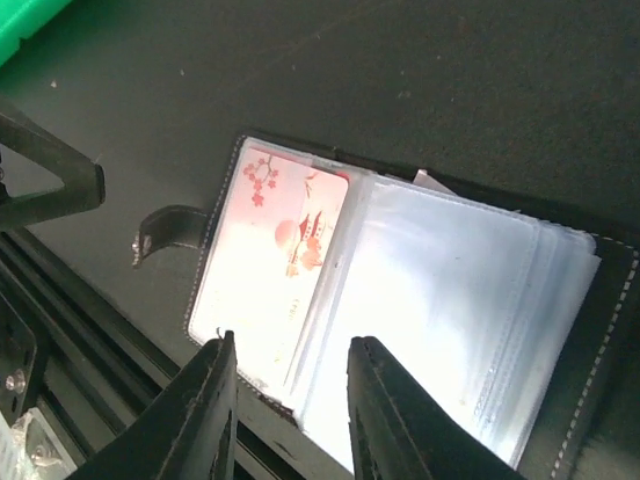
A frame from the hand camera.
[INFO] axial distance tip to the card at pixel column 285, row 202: 9.3 centimeters.
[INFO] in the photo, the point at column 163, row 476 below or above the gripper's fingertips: Below.
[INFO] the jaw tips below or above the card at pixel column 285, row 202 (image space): Below.
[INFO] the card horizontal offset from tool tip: Left by 0.2 centimeters.
